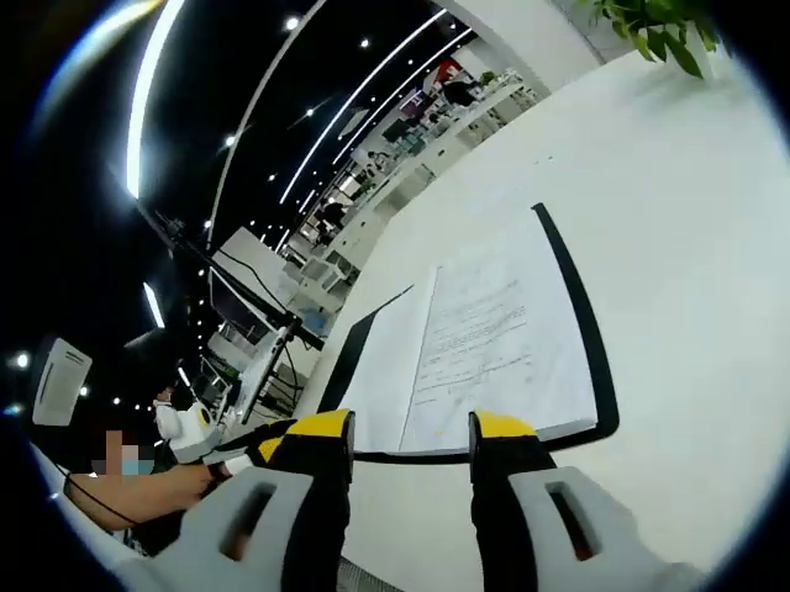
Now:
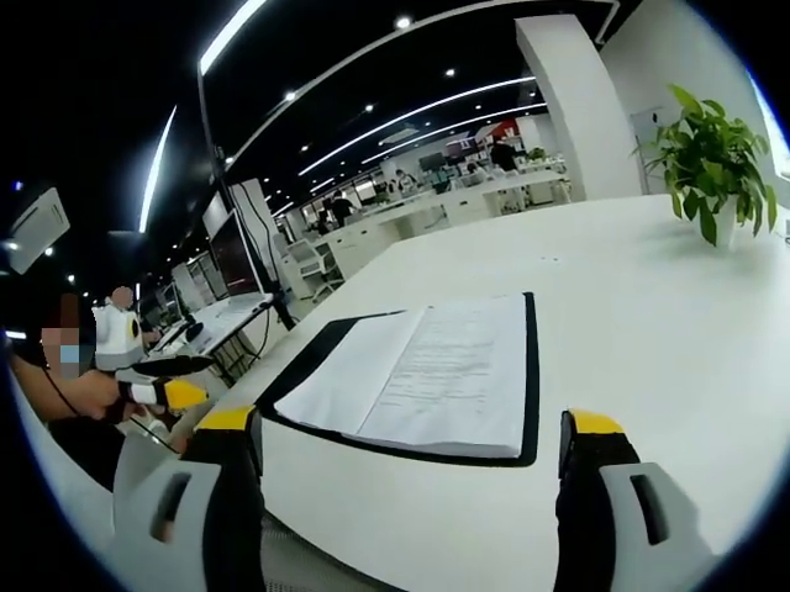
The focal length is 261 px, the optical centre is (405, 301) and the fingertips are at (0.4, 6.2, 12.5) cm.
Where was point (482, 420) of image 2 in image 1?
[536, 388]
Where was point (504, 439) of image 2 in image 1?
[571, 412]
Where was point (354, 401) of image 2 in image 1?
[390, 409]
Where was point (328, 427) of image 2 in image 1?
[371, 448]
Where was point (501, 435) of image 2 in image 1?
[567, 407]
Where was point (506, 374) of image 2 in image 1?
[547, 315]
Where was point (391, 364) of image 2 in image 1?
[417, 351]
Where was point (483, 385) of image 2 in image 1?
[523, 340]
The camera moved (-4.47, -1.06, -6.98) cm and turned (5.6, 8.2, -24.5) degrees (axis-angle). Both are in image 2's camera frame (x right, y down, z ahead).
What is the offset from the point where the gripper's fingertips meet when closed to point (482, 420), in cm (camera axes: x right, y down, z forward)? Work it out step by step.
In image 1: (536, 388)
Lens distortion: large, but it mostly cancels out here
Corrected for the turn = (536, 388) rotated by (-5.6, -8.2, 24.5) degrees = (446, 451)
Shift in x = 446 - 482 = -36 px
Pixels from centre = 446 - 405 = 41 px
Depth = (focal length * move right - pixels from centre * move ahead) / shift = (261 * (-4.47) - 41 * (-6.98)) / (-36) = (-1166.67 - (-286.18)) / (-36) = -880.49 / (-36) = 24.5 cm
Right of the camera ≈ 8.2 cm
Down from the camera ≈ 12.4 cm
Offset = (right, down, depth) - fingertips = (8.2, 12.4, 24.5) - (0.4, 6.2, 12.5) = (7.8, 6.2, 12.0) cm
Between the fingers? no
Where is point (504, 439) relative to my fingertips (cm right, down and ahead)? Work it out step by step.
In image 1: (571, 412)
Lens distortion: large, but it mostly cancels out here
Corrected for the turn = (571, 412) rotated by (-5.6, -8.2, 24.5) degrees = (468, 487)
Shift in y = 487 - 439 = 48 px
Pixels from centre = 487 - 301 = 186 px
Depth = (focal length * move down - pixels from centre * move ahead) / shift = (261 * (-1.06) - 186 * (-6.98)) / 48 = (-276.66 - (-1298.28)) / 48 = 1021.62 / 48 = 21.3 cm
Right of the camera ≈ 9.5 cm
Down from the camera ≈ 13.4 cm
Offset = (right, down, depth) - fingertips = (9.5, 13.4, 21.3) - (0.4, 6.2, 12.5) = (9.1, 7.2, 8.8) cm
Between the fingers? no
